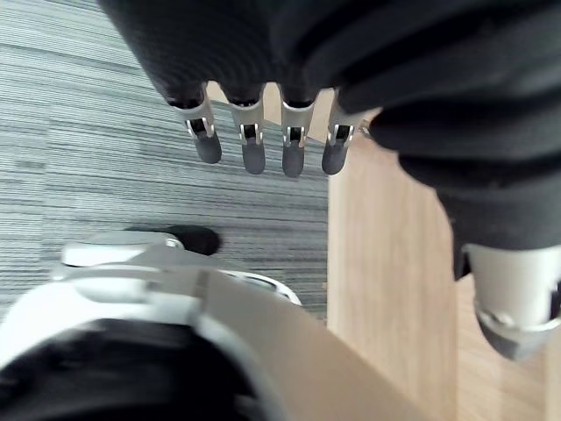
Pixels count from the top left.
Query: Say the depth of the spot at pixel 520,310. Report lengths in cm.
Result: 7.8 centimeters
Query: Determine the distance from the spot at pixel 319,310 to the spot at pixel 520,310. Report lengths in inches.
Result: 24.3 inches
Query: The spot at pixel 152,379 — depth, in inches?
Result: 4.3 inches
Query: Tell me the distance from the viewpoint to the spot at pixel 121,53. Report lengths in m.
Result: 0.554 meters
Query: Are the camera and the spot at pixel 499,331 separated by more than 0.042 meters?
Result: yes
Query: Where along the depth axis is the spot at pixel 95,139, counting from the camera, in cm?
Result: 53.0 centimeters
